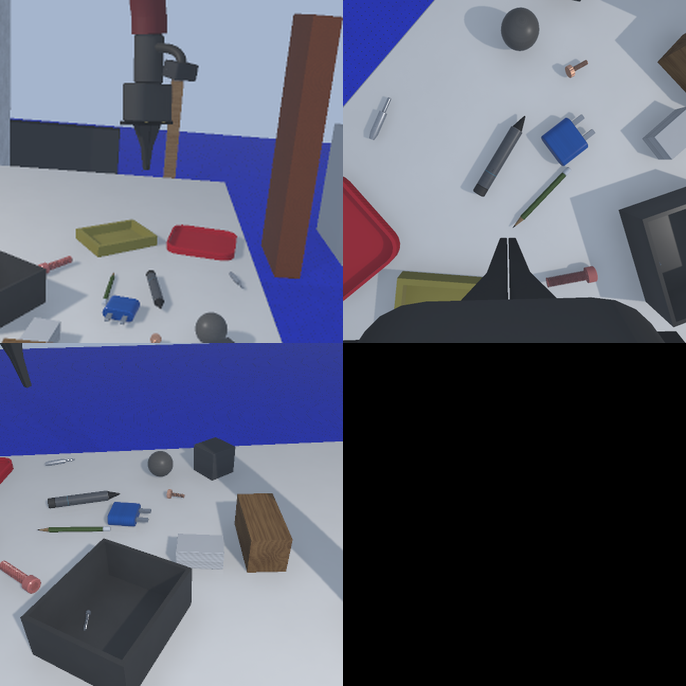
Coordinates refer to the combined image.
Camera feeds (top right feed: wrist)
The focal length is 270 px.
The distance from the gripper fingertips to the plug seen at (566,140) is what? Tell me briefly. I'd put it at 7.8 in.
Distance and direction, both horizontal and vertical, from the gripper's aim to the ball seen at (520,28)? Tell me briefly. 0.6 in right and 6.1 in up.
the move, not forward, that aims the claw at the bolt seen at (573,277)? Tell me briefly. I'd say 3.2 in right and 4.9 in down.
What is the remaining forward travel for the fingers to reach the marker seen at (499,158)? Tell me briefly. About 6.9 in, forward only.
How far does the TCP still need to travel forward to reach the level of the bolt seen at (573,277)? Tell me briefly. 6.3 in forward.
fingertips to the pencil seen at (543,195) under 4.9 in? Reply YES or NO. NO
